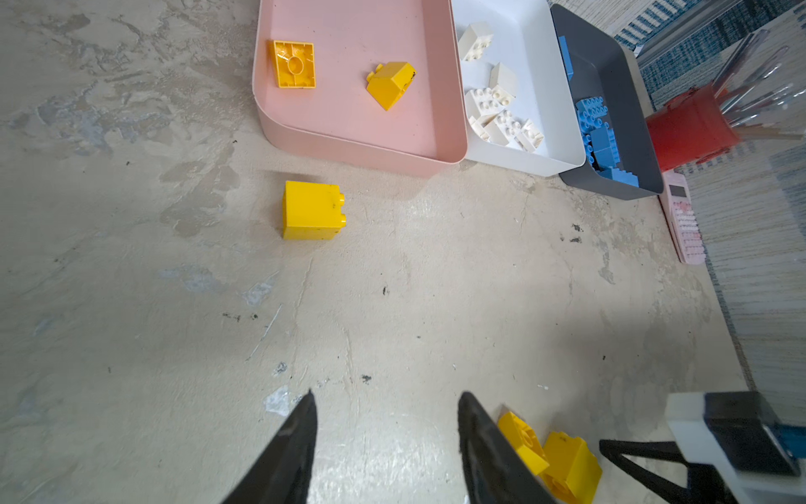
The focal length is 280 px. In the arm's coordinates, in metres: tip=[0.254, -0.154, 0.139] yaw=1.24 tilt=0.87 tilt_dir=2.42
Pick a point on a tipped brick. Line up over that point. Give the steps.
Tipped brick: at (311, 208)
Spot straight below the gripper: (313, 373)
Gap right in the picture ≈ -0.015 m
Gap up in the picture ≈ 0.104 m
Picture right, in the arm's axes = (cos(yaw), sin(yaw)) = (cos(1.24), sin(1.24)) = (0.325, 0.946)
Picture up, in the arm's axes = (-sin(yaw), cos(yaw)) = (-0.946, 0.325)
Move = gap right × picture right + gap up × picture up = -0.015 × (0.325, 0.946) + 0.104 × (-0.946, 0.325) = (-0.103, 0.020) m
Target = tip + move = (0.254, -0.154) + (-0.103, 0.020) = (0.151, -0.134) m
Length of the move = √((-0.103)² + 0.020²) = 0.105 m
Lined up already (within 0.02 m)? 0.105 ≥ 0.02, so no
